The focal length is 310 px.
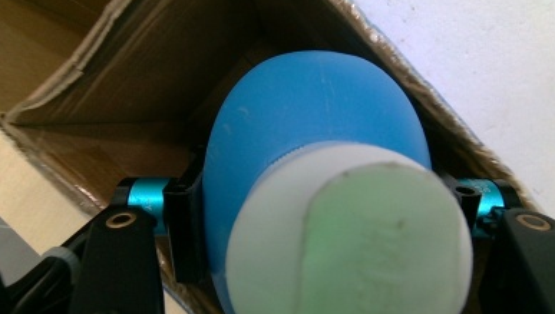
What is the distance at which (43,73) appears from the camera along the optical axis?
0.128 metres

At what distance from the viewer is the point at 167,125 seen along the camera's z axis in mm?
224

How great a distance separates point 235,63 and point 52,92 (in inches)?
6.38

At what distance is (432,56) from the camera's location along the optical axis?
9.34 inches

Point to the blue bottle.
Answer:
(313,144)

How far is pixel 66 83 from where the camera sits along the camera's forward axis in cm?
9.6

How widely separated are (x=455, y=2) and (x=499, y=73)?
6.4cm

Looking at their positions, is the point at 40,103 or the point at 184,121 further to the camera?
the point at 184,121

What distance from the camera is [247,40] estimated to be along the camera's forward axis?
0.225m

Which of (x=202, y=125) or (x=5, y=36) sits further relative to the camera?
(x=202, y=125)

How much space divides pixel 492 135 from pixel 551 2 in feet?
0.344

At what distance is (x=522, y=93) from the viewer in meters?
0.235

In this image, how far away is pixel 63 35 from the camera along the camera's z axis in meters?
0.178

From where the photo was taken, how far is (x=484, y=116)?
23.9 cm

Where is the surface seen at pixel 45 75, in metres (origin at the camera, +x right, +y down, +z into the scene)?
(-0.095, -0.034, 0.127)

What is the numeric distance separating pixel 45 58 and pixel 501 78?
0.292 meters

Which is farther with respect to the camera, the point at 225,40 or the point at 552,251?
the point at 225,40

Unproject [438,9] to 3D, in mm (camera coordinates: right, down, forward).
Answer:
(122, -112, 233)
